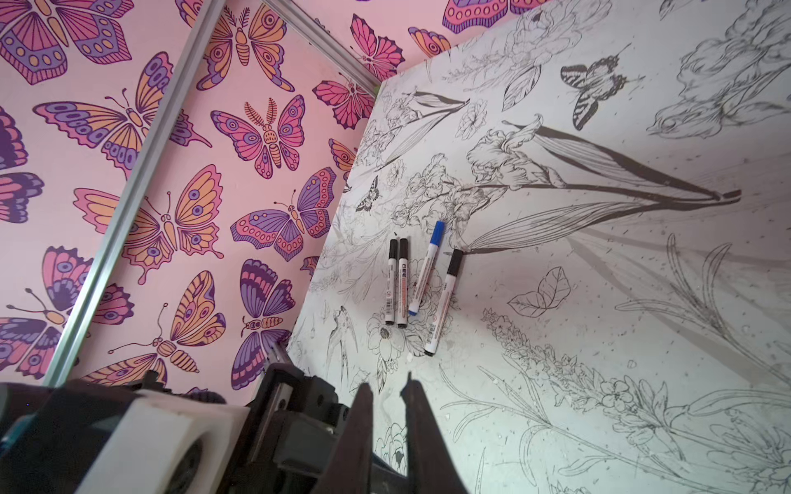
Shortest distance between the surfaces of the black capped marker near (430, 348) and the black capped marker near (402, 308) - 5.8 cm
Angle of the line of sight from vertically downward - 51 deg
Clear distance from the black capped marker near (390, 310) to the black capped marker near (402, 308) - 1.4 cm
